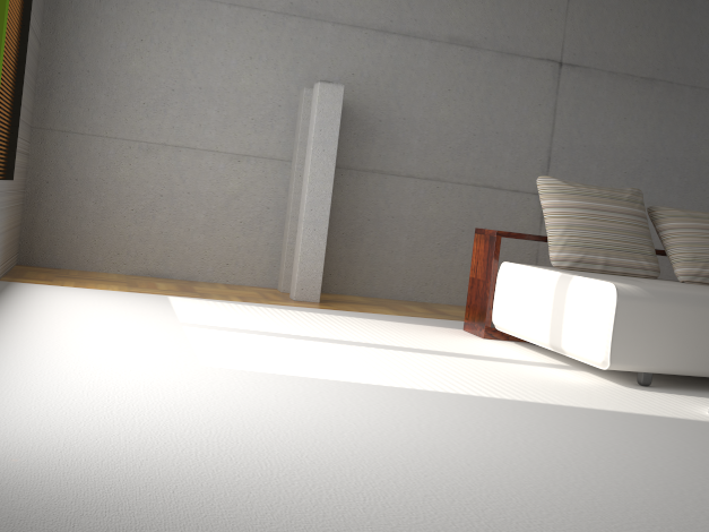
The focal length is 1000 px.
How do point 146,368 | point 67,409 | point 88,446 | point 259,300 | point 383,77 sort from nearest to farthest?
point 88,446 → point 67,409 → point 146,368 → point 259,300 → point 383,77

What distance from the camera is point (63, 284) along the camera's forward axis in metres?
6.99

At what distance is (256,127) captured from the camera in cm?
846

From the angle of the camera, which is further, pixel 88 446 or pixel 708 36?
pixel 708 36

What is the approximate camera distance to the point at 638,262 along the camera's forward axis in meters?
6.38

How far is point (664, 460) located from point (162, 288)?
4.84 meters

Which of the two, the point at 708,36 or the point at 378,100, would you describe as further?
the point at 708,36

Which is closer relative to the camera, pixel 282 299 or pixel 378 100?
pixel 282 299

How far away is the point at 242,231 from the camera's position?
850cm

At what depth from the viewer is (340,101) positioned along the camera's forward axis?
7639mm

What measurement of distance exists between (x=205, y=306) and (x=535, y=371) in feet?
7.85

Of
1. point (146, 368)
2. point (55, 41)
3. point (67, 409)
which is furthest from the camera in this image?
point (55, 41)

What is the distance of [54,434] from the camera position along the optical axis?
2.91m

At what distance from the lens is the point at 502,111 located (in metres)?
8.96

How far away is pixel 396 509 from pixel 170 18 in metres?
6.50

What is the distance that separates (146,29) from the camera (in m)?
8.19

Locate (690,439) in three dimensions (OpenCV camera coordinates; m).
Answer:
(1.31, 0.68, 3.82)

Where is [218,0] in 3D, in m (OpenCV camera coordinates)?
(-1.11, -2.19, 8.30)

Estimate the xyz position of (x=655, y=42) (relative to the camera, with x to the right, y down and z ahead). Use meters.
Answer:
(2.85, -2.12, 9.26)

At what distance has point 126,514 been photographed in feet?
7.43

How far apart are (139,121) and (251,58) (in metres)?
1.06

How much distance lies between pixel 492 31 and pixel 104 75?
336cm

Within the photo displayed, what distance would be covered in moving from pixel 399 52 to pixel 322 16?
74 cm
